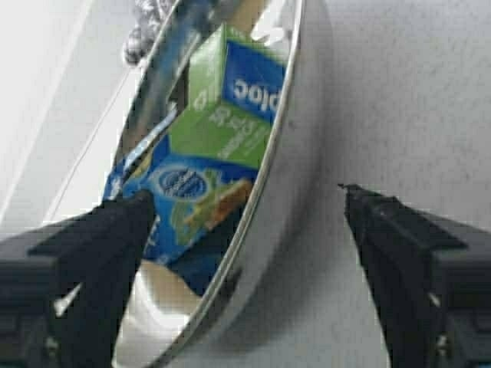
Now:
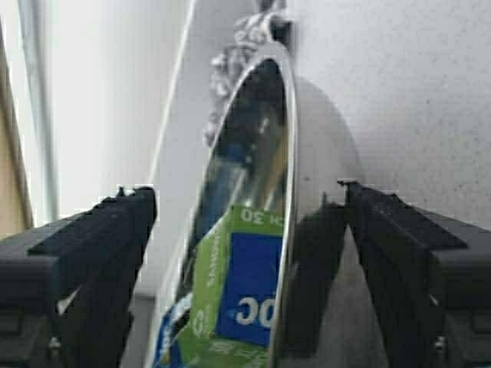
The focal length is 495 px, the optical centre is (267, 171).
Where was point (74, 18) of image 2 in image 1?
out of view
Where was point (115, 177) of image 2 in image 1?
[7, 112]
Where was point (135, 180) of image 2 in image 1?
[29, 117]
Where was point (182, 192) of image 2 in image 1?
[79, 135]
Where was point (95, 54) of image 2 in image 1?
out of view
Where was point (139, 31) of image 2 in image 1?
out of view
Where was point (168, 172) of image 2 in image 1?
[69, 110]
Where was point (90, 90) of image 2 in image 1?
out of view
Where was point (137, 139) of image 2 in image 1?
[42, 70]
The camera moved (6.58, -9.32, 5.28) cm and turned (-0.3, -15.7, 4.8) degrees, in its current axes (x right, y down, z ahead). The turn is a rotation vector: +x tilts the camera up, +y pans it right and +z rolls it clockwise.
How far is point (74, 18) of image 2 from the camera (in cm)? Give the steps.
Match in image 1: out of view, so can't triangulate
Estimated depth ≈ 60.2 cm
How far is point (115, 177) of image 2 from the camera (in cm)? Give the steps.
Match in image 1: (7, 112)
Lens distortion: small
Without the rotation = (7, 112) rotated by (0.3, 15.7, -4.8) degrees = (158, 130)
Disparity in y = 130 - 177 = -47 px
Pixels from centre = 130 - 171 = -41 px
Depth = (focal length * move down - pixels from centre * move ahead) / disparity = (495 * (-9.32) - (-41) * 5.28) / (-47) = (-4613.4 - (-216.48)) / (-47) = -4396.92 / (-47) = 93.6 cm
